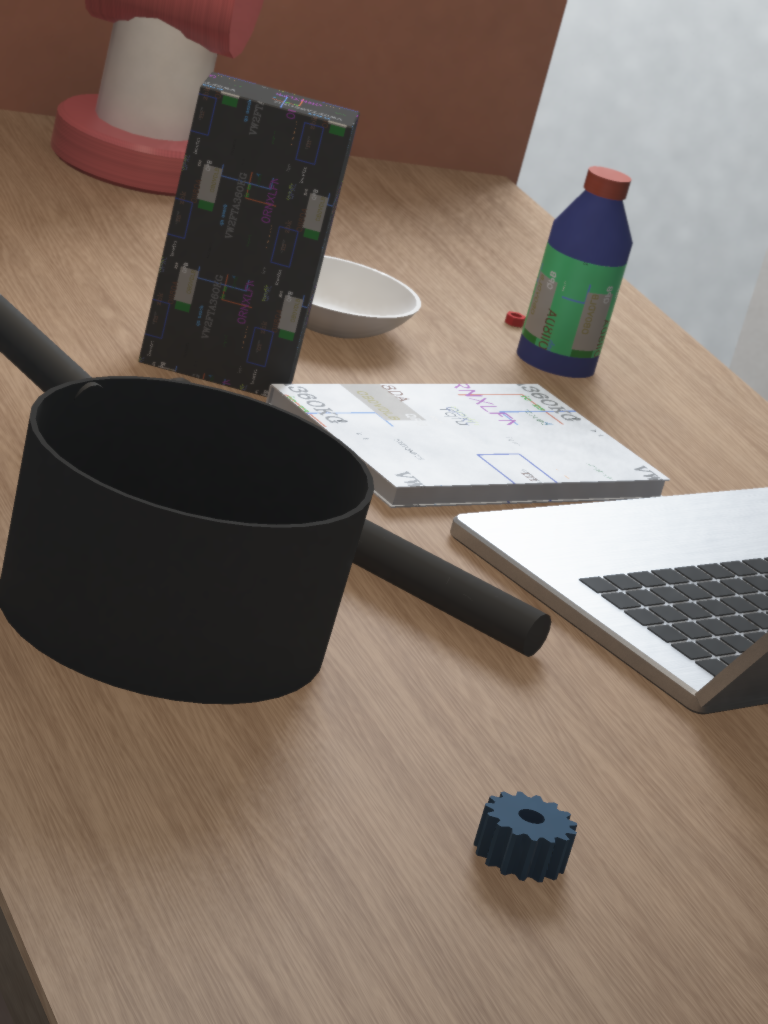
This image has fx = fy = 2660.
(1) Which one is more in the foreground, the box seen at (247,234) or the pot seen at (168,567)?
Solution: It looks like the pot is nearer.
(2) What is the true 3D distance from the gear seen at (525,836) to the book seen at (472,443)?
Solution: My estimate is 48 centimetres.
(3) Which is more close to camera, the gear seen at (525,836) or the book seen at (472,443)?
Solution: The gear is the nearer one.
